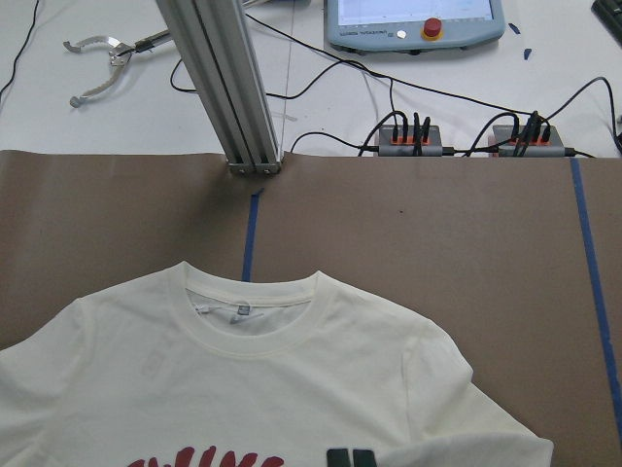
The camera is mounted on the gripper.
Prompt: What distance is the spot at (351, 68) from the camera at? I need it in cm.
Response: ~77.9 centimetres

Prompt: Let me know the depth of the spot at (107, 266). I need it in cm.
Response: ~55.6 centimetres

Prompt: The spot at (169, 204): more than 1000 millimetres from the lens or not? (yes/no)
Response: no

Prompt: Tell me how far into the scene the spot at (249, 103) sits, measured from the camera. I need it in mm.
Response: ~462 millimetres

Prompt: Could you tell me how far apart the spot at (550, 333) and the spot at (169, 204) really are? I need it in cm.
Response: ~47.6 centimetres

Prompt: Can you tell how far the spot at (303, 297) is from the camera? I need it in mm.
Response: ~521 millimetres

